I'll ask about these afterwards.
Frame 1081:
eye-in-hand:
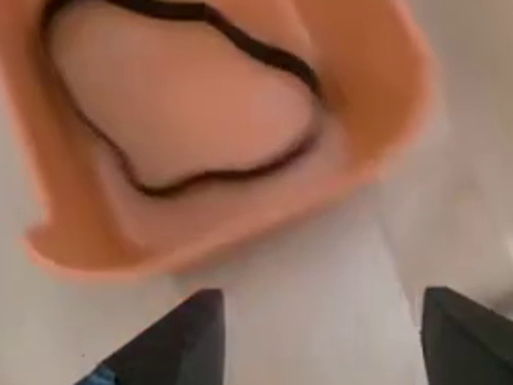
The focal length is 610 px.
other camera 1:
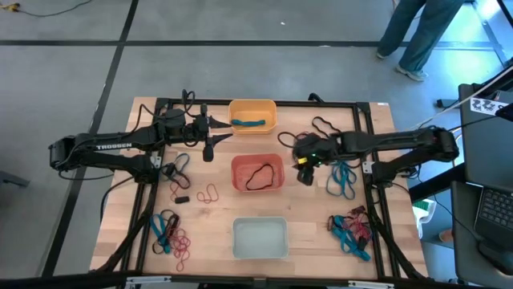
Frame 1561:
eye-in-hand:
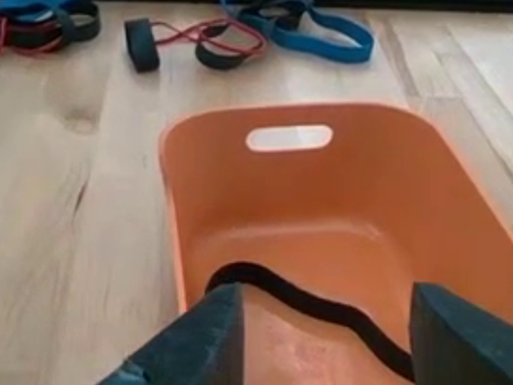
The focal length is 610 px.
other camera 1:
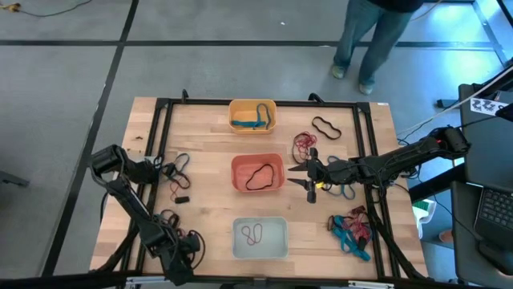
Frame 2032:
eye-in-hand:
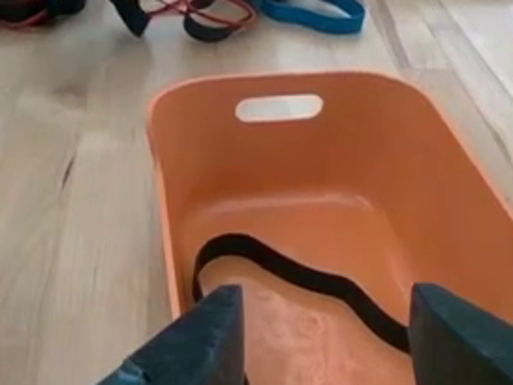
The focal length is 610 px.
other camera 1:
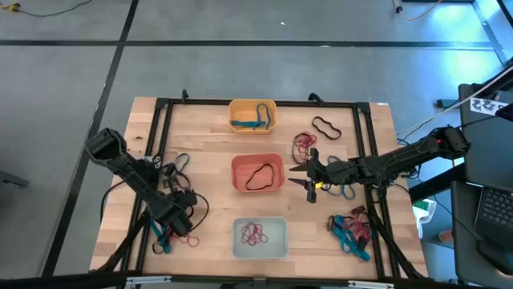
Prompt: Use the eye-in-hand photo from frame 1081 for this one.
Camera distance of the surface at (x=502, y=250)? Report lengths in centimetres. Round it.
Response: About 26 centimetres.

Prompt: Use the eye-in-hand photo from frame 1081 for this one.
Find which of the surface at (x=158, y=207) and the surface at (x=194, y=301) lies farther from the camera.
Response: The surface at (x=158, y=207).

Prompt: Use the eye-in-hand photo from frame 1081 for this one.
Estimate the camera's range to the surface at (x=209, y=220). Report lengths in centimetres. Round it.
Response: About 26 centimetres.

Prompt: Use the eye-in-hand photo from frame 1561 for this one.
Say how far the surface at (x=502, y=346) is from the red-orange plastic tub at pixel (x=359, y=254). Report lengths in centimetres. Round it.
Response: About 27 centimetres.

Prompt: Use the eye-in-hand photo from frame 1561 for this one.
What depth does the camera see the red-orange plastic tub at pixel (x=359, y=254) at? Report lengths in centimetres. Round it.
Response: About 35 centimetres.

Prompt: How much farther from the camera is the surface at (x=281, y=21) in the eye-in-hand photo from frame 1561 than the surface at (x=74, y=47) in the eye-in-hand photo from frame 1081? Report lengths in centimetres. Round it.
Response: 27 centimetres.

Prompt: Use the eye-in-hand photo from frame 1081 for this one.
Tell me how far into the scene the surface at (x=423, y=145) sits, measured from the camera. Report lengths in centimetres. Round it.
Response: About 27 centimetres.

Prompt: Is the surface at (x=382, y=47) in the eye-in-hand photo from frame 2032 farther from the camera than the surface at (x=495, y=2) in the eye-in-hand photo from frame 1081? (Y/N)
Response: Y.

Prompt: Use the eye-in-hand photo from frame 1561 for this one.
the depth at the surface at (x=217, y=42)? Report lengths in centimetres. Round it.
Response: About 51 centimetres.

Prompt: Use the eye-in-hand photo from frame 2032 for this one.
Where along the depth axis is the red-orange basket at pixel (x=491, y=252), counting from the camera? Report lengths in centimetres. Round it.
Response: About 26 centimetres.

